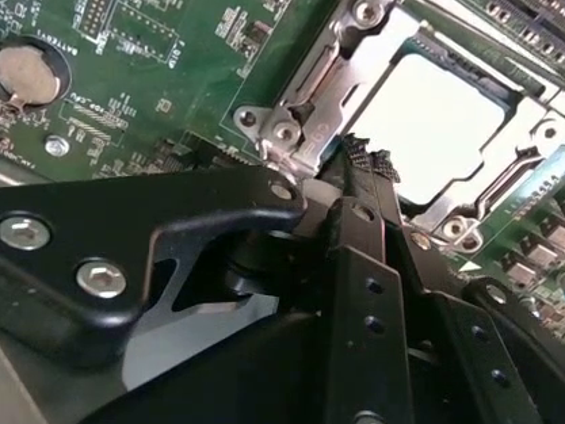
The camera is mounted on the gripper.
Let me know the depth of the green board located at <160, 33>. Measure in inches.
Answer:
6.5 in
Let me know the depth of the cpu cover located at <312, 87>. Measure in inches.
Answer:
6.4 in
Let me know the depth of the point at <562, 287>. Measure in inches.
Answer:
7.8 in
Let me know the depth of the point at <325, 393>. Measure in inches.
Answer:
2.6 in
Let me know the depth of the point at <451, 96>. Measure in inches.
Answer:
6.2 in
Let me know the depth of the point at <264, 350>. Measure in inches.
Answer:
3.1 in
